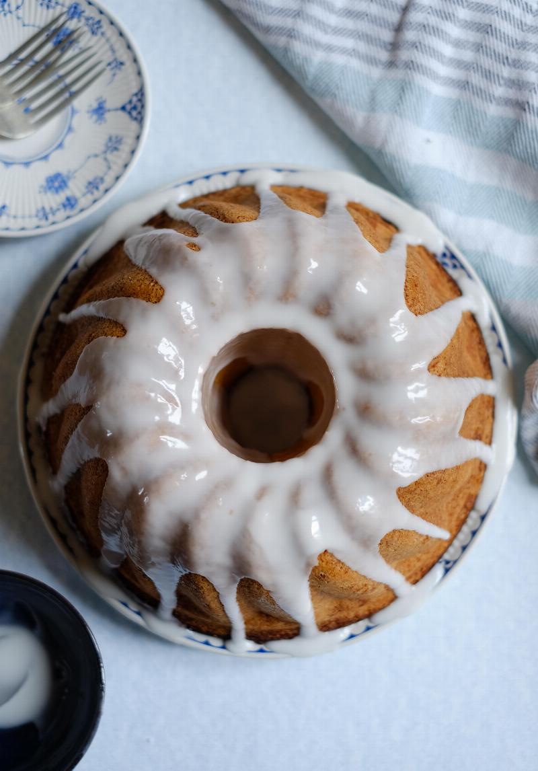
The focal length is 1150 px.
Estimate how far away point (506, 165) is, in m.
0.678
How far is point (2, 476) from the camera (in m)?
0.680
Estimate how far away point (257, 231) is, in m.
0.572
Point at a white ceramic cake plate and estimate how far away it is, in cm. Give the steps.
Location: (42, 465)
Edge pixels: (19, 411), (516, 418)
Span in pixels = √((516 - 19)² + (418 - 411)²) = 497 px
Real span ≈ 27.8 cm
Depth = focal length · real span / span in pixels = 1150 · 27.8 / 497 = 64.3 cm
